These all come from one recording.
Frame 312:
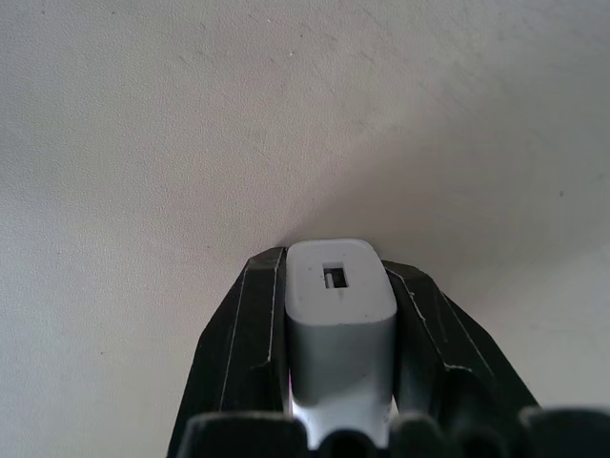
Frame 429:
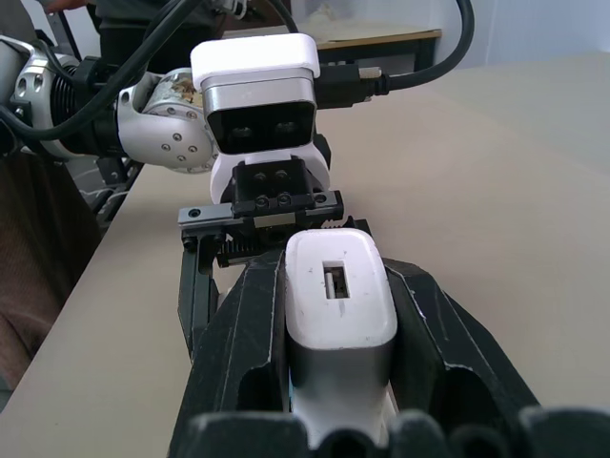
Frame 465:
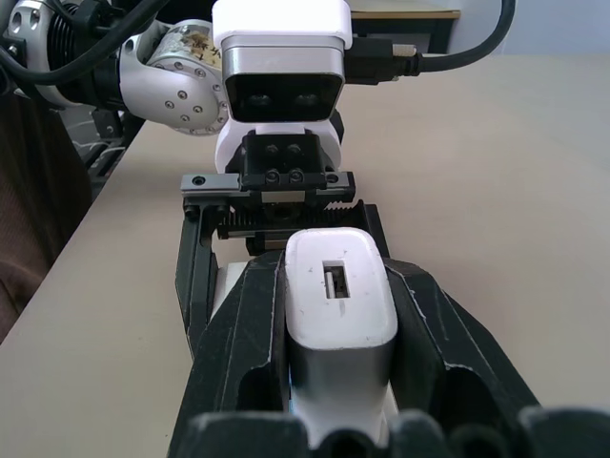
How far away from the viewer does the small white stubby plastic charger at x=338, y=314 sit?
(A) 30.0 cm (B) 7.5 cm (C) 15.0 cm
(B) 7.5 cm

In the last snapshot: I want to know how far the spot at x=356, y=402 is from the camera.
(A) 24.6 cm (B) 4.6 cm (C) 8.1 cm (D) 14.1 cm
(C) 8.1 cm

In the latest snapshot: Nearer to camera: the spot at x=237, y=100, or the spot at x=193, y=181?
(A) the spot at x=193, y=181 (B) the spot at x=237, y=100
(B) the spot at x=237, y=100

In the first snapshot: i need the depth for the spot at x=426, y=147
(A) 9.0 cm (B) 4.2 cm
(A) 9.0 cm

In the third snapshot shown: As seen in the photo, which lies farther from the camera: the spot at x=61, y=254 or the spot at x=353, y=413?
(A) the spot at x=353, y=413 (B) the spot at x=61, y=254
(B) the spot at x=61, y=254

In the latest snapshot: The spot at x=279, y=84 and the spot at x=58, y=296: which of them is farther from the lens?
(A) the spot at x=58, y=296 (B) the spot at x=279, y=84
(A) the spot at x=58, y=296

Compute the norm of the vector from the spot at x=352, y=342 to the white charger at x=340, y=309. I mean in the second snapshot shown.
0.7 cm

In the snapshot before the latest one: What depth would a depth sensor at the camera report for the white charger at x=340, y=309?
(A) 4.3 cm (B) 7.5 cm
(B) 7.5 cm

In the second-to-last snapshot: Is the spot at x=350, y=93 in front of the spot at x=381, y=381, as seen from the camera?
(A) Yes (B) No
(B) No

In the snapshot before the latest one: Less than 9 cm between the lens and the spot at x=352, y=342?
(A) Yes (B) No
(A) Yes

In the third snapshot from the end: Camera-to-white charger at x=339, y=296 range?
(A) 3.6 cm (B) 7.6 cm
(B) 7.6 cm

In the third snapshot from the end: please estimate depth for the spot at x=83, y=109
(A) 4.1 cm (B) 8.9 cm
(B) 8.9 cm

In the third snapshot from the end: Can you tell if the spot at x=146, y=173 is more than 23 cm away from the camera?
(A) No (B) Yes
(A) No

